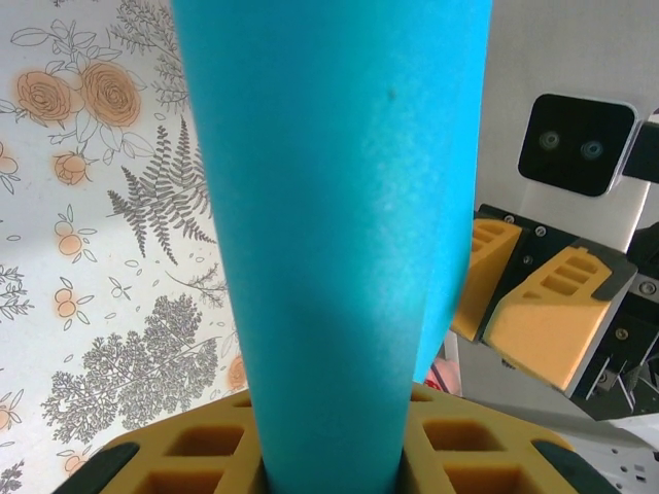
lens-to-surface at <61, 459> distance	227 mm
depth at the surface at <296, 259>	44 mm
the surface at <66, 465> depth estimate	230 mm
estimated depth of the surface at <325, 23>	36 mm
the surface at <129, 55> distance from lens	266 mm
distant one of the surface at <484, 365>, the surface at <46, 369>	the surface at <484, 365>
